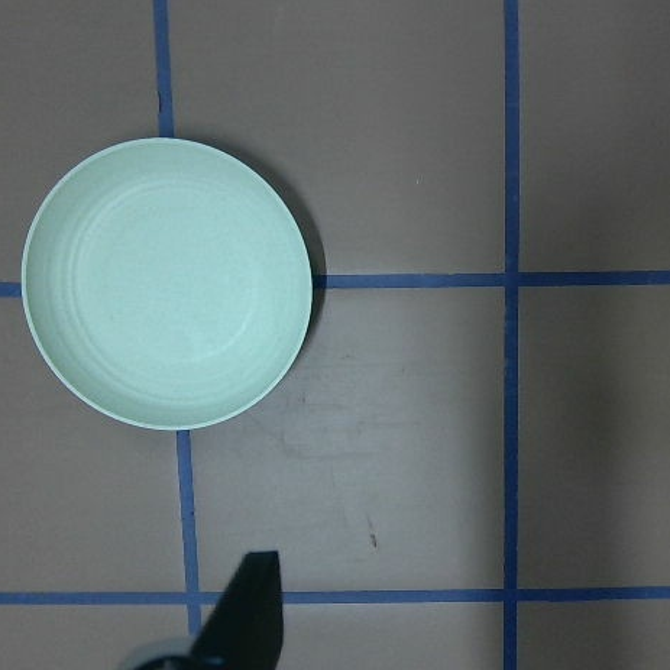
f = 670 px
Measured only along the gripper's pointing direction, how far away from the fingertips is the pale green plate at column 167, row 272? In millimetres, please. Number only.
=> 328
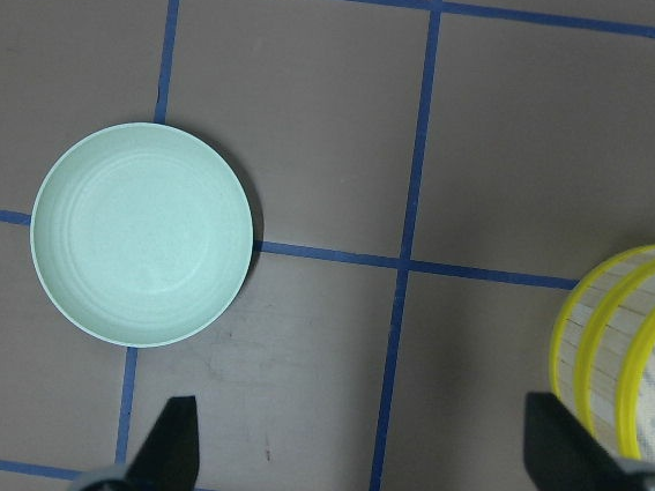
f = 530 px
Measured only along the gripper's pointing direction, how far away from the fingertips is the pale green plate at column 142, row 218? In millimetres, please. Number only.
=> 343
